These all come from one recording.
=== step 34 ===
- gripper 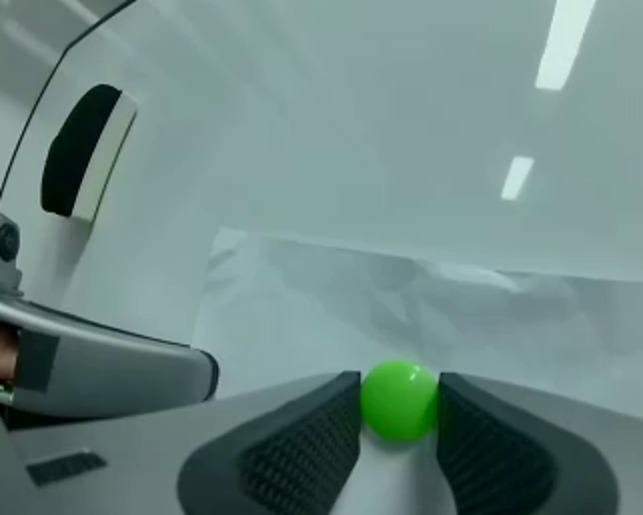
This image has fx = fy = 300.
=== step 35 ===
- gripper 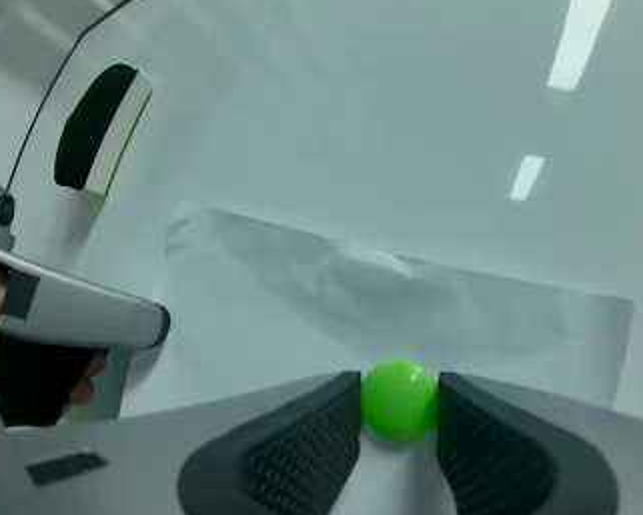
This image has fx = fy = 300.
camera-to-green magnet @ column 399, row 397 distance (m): 0.108
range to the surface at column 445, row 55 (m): 0.122
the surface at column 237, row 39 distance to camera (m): 0.204
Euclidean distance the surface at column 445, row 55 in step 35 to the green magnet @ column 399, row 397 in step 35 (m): 0.159
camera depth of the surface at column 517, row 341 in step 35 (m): 0.092
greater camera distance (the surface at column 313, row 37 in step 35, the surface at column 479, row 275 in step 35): surface at column 313, row 37 in step 35
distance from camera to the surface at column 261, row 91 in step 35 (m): 0.175
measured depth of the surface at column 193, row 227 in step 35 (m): 0.176
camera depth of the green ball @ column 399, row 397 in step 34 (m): 0.107
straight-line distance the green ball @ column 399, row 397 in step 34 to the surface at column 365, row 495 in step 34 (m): 0.046
